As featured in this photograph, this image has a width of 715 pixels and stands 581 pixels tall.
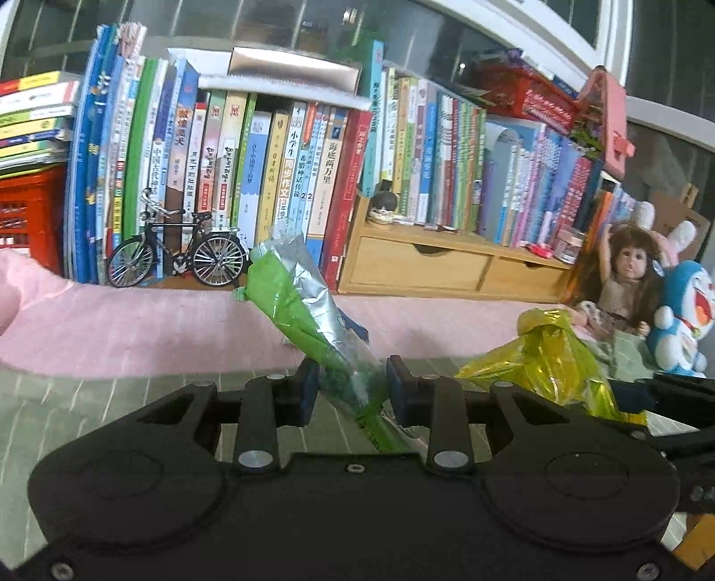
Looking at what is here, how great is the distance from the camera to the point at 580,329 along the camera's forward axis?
1.661ft

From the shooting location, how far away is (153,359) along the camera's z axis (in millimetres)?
247

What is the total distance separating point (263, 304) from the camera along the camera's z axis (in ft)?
0.50

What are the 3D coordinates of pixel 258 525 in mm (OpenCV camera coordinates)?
(-15, 37, 41)

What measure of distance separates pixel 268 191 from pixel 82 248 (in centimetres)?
24.3

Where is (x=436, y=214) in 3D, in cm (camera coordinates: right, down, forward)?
(13.2, -11.2, 52.4)

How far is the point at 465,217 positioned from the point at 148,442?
0.56 metres

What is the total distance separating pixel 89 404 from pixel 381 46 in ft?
1.58

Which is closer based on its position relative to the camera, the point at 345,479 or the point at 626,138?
the point at 345,479

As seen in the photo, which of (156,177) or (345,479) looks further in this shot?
(156,177)

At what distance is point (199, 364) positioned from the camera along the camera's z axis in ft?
0.85

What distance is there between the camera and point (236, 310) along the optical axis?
0.34 m

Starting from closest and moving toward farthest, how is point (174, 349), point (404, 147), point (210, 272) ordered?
point (174, 349) < point (210, 272) < point (404, 147)

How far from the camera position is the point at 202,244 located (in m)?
0.36

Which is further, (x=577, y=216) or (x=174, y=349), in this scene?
(x=577, y=216)

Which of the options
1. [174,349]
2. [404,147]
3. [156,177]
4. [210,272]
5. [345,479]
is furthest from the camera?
[404,147]

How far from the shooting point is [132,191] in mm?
306

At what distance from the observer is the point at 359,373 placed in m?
0.14

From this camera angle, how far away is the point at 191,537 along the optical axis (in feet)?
0.12

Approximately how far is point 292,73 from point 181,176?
0.18 meters

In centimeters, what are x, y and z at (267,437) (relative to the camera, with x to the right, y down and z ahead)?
(-1.9, 3.4, 6.7)

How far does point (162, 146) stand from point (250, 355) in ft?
0.81

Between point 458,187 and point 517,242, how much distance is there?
0.15m
